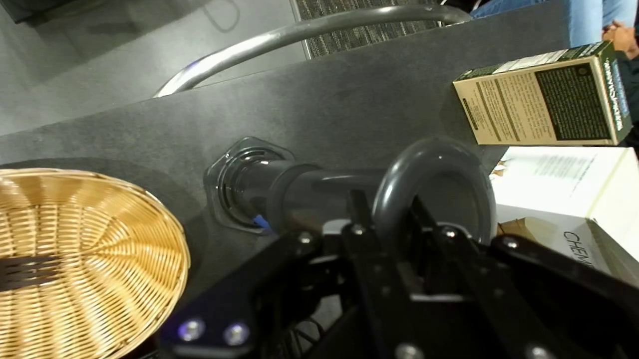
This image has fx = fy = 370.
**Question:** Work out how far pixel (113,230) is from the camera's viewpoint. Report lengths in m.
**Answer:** 0.320 metres

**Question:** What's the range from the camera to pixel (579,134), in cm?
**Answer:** 41.0 centimetres

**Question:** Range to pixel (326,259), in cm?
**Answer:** 11.9 centimetres

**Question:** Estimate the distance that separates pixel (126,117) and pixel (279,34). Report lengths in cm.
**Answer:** 23.6 centimetres

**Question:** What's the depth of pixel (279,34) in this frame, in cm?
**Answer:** 47.6 centimetres

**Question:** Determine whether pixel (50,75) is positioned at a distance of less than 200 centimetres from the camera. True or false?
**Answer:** true

